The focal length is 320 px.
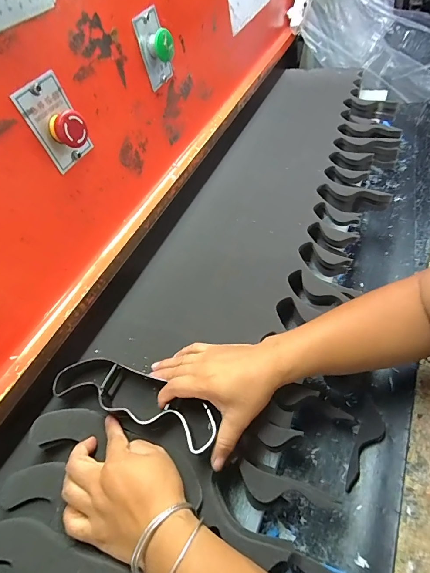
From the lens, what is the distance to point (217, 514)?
33.1 cm

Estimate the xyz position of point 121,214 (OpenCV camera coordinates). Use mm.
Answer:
(-142, -112, 487)

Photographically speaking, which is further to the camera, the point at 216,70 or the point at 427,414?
the point at 216,70

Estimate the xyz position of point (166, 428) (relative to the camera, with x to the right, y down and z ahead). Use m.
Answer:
(-0.058, 0.171, 0.397)

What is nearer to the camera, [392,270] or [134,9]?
[134,9]

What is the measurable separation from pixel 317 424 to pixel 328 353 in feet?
0.496

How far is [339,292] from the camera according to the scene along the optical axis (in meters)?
0.458

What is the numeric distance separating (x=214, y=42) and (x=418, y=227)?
1.693ft

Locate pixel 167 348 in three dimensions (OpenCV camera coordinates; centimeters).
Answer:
(-6.4, 8.3, 44.0)

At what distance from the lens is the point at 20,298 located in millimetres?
381

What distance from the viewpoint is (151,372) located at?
1.345 feet

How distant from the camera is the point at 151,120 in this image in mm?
490

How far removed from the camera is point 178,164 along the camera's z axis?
1.865 ft

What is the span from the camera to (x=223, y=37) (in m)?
0.601

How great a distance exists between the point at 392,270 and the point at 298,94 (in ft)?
2.006

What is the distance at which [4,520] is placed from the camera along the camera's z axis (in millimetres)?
356

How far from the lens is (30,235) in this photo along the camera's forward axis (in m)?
0.369

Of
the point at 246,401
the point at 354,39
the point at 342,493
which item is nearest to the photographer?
the point at 246,401

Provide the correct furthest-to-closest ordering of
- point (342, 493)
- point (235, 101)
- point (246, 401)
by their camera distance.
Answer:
point (235, 101), point (342, 493), point (246, 401)

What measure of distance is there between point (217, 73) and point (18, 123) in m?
0.427

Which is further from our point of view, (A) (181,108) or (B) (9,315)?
(A) (181,108)

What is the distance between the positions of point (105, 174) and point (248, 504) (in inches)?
17.86

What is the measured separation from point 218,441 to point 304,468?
0.485ft
